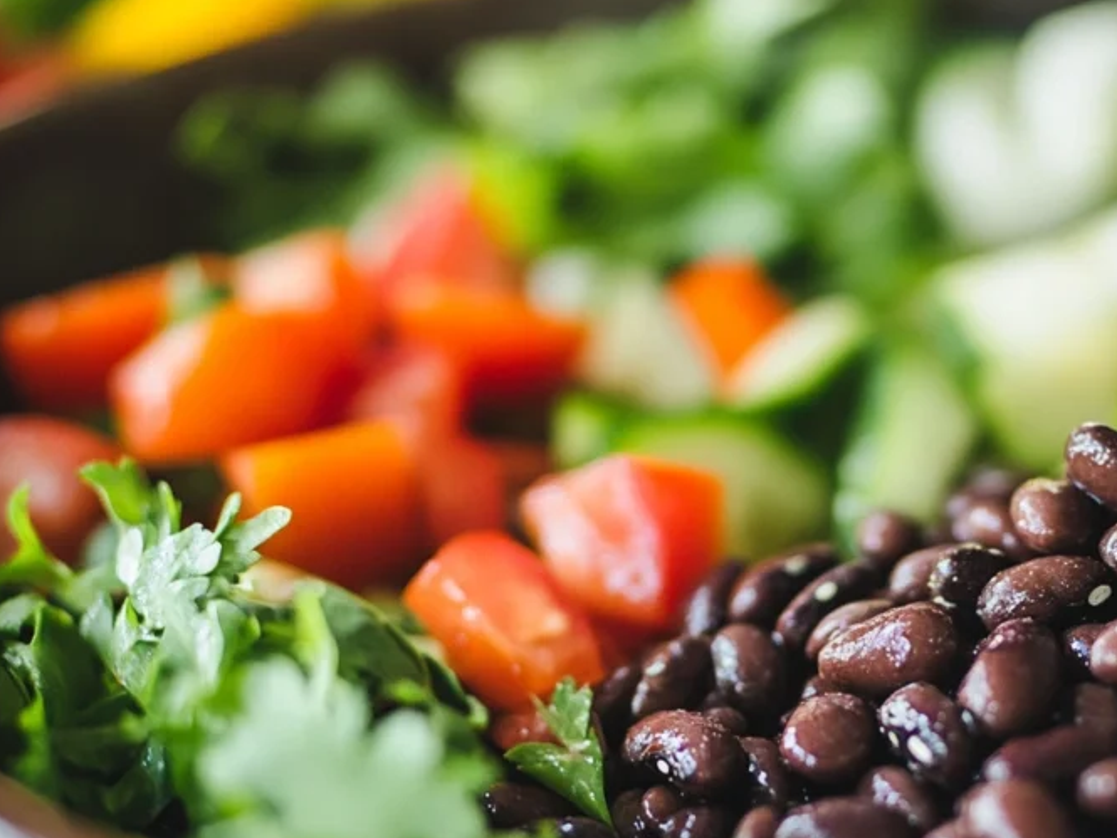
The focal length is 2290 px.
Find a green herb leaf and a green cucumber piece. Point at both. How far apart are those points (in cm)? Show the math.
Green herb leaf: at (568, 753), depth: about 18.9 cm
Green cucumber piece: at (746, 476), depth: about 24.3 cm
Gap across the image: about 3.0 cm
Depth gap = 24.3 - 18.9 = 5.4 cm
Straight-line distance = sqrt(gap across the image^2 + depth gap^2) = sqrt(3.0^2 + 5.4^2) = 6.2 cm
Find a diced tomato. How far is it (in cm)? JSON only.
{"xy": [225, 383], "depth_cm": 23.7}
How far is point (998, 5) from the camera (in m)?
0.304
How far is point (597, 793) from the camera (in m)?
0.186
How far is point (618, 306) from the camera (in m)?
0.276
